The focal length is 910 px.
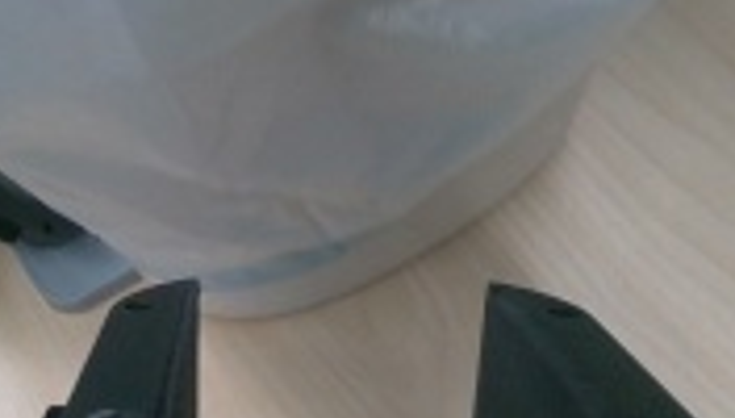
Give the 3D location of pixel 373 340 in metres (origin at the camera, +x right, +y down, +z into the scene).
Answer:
(0.001, 0.044, 0.301)

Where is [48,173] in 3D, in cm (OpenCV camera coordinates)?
(-6.3, -0.7, 17.3)

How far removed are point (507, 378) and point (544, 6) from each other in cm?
11.3

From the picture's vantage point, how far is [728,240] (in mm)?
321

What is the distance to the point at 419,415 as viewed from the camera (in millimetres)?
289

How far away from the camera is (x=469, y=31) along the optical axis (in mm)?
181

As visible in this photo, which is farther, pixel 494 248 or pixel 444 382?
pixel 494 248

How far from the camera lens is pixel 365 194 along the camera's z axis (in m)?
0.210

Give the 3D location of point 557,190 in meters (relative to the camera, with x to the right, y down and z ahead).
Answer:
(0.065, -0.006, 0.329)

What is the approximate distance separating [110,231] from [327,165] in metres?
0.057

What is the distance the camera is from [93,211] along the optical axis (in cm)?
19.3

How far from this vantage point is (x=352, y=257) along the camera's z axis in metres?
0.280

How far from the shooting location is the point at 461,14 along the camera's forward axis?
0.177 meters

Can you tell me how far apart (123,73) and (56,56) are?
10 mm

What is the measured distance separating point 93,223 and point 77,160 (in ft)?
0.129

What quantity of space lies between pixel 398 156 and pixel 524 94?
0.031 meters

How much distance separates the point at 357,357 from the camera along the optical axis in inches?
11.74

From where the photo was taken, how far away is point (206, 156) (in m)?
0.166

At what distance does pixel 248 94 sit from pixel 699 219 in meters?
0.214

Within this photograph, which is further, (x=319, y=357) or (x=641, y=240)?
(x=641, y=240)
